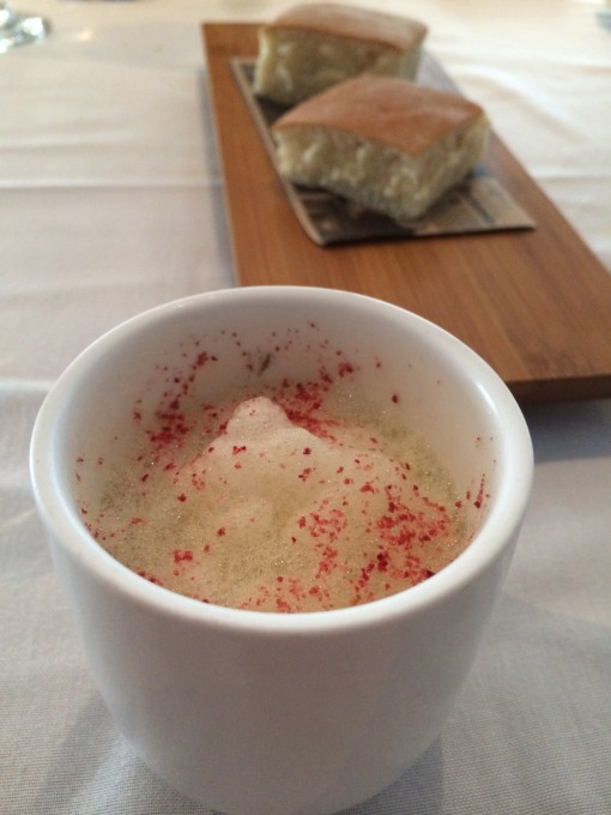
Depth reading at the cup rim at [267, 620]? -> about 0.17 metres
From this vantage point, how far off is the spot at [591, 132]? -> about 0.42 metres
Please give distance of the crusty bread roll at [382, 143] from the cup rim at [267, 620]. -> about 0.20 metres
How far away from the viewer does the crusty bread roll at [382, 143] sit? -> about 0.34 metres
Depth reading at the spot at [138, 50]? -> about 0.47 metres
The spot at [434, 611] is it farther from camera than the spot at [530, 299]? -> no
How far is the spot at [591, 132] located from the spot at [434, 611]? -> about 0.30 metres
